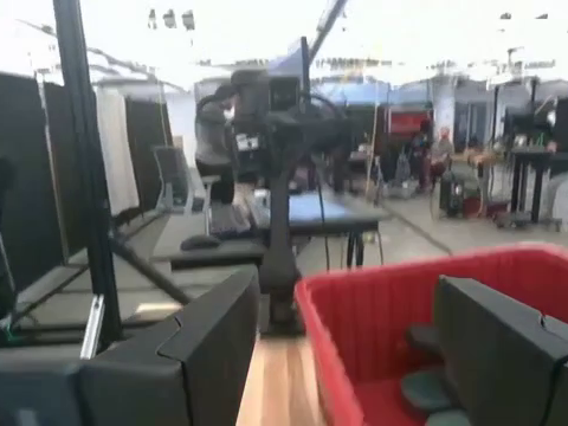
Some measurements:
The z-distance from the camera to the point at x=533, y=135 is 15.2 feet.
The real-world distance between the point at x=505, y=202 and the point at x=173, y=252 is approximately 16.4 feet.
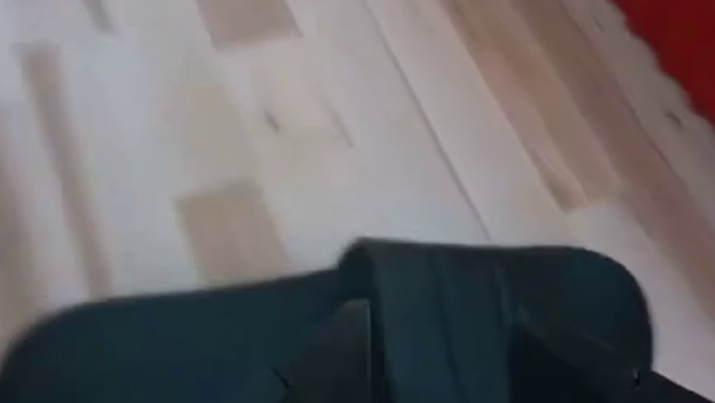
The z-distance from the camera to the point at x=343, y=281 is 0.7 feet.
The real-world distance between the point at x=673, y=133 and the point at x=168, y=115 is approximately 0.9 feet.
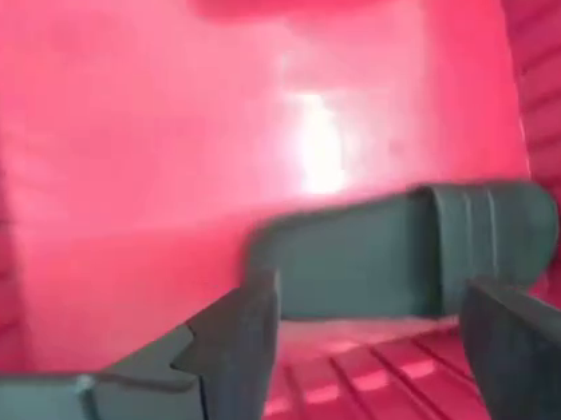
The z-distance from the camera to the point at x=299, y=359 is 1.0 feet.
The real-world distance between the point at x=367, y=273 and the point at x=469, y=18 is approximately 0.8 feet.
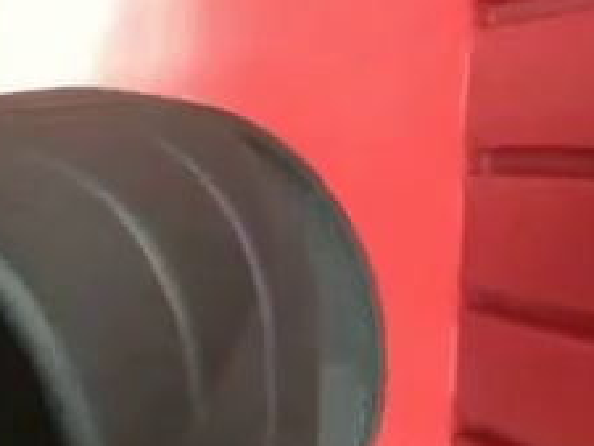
The z-distance from the camera to the point at x=389, y=170 is 0.7 feet.
The real-world distance between the point at x=418, y=175 and the point at x=67, y=56 is approximately 0.3 feet.
